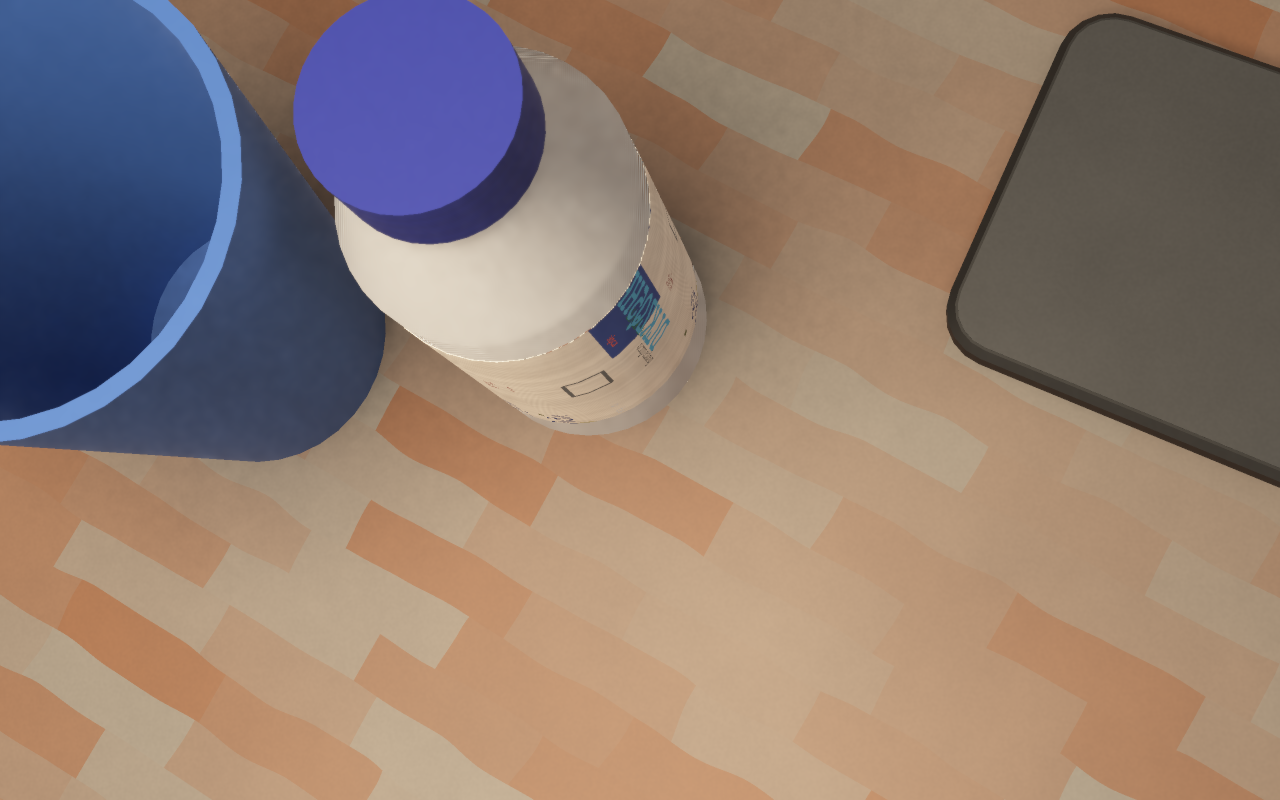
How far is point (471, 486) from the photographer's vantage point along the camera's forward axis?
1.023ft

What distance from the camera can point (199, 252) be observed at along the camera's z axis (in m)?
0.33

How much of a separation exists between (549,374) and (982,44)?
12.2cm

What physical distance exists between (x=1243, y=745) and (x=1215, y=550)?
35mm

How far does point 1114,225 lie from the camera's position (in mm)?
292

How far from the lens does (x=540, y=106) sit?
20.4 cm

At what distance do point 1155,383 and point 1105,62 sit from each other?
63mm

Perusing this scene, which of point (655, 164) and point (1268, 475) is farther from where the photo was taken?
point (655, 164)

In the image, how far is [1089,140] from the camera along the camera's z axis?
29.6 centimetres

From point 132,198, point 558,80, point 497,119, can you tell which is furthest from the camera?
point 132,198

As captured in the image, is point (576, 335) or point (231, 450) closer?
point (576, 335)

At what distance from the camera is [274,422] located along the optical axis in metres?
0.28

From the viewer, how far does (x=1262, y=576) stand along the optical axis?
0.28 meters

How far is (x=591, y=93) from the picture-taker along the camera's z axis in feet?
0.74

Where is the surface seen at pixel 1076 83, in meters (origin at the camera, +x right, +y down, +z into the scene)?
(0.084, -0.061, 0.298)

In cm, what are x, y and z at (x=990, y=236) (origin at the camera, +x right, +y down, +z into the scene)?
(6.7, -3.1, 29.6)

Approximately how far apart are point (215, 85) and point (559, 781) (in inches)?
5.77
